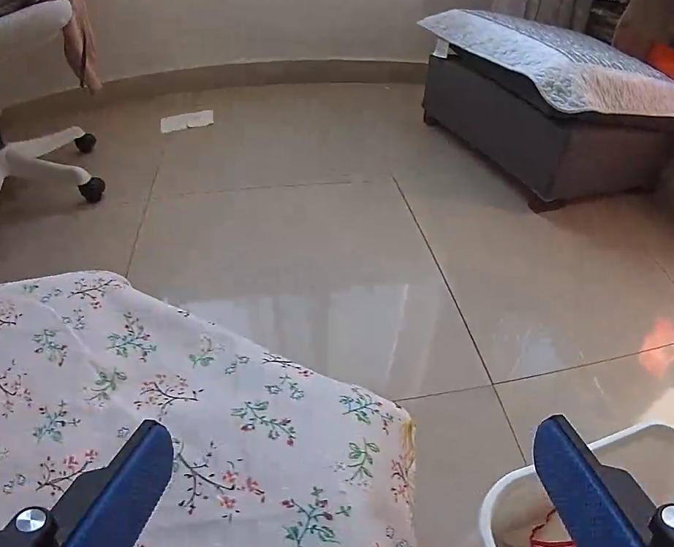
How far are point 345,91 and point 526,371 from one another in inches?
47.23

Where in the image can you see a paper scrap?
(188, 120)

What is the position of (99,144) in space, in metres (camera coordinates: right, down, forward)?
(-0.722, -0.399, 1.199)

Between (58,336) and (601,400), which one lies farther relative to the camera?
(601,400)

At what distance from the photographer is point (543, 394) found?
0.624 meters

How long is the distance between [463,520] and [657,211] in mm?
1099

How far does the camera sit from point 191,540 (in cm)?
23.0

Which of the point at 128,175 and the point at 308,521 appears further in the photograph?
the point at 128,175

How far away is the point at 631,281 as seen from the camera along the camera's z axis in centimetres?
83.1

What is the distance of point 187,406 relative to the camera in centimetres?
31.4

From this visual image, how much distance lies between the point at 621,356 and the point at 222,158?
3.327 feet

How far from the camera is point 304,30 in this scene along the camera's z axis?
146.0cm

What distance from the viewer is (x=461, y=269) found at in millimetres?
831

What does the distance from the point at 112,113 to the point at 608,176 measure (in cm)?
157.5

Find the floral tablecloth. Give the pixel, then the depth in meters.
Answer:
(216, 438), 0.290 meters

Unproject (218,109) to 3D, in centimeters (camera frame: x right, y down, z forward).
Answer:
(-38.9, -53.9, 137.2)

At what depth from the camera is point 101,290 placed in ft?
1.306

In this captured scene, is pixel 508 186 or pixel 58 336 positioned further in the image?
pixel 508 186

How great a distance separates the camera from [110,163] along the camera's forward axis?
3.651 feet
